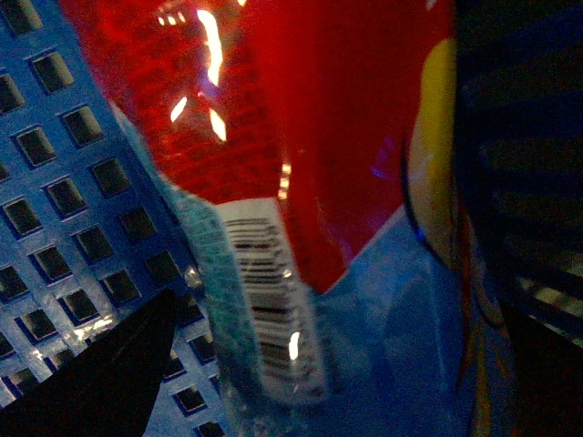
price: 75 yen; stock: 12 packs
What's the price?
75 yen
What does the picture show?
A blurry close-up of a shiny red and blue plastic package with a barcode, in a blue basket with square holes.
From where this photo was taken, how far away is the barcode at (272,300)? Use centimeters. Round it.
~7 centimetres
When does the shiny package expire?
Can't tell from the photo.
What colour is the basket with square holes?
Blue
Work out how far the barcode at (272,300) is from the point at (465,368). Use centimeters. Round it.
~4 centimetres
